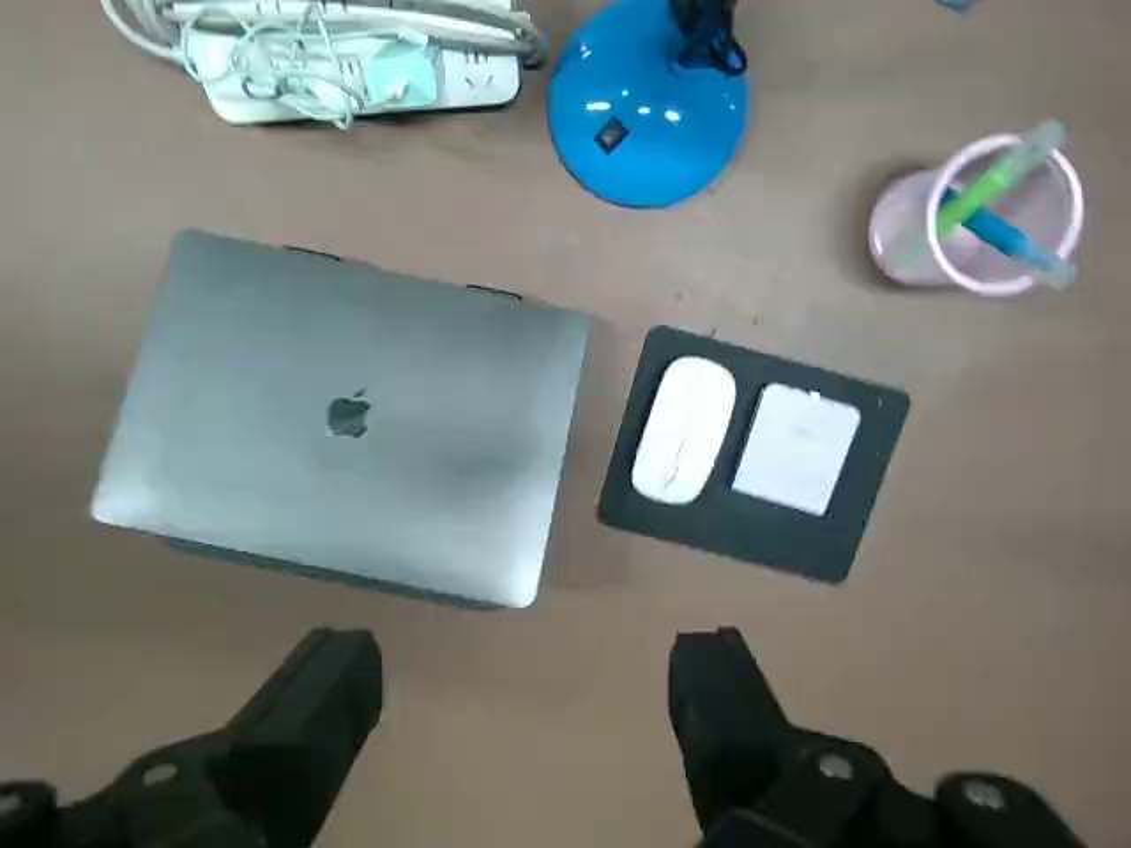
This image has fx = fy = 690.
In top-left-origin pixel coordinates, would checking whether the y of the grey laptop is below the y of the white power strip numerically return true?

no

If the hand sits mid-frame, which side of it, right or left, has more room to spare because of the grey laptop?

right

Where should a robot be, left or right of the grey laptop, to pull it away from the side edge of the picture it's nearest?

right

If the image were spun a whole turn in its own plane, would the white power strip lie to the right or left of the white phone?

left

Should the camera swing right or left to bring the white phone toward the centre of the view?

right

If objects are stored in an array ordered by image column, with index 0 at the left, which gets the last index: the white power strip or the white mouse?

the white mouse

